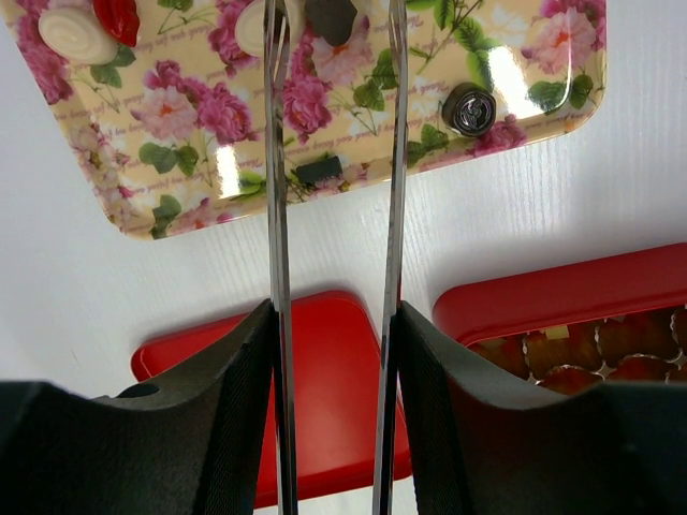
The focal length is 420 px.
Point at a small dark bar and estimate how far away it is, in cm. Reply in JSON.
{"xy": [318, 168], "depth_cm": 24.8}
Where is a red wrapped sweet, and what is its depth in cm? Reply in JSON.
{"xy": [116, 16], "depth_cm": 21.6}
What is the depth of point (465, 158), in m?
0.235
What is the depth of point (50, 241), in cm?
28.6
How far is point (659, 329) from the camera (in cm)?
25.9
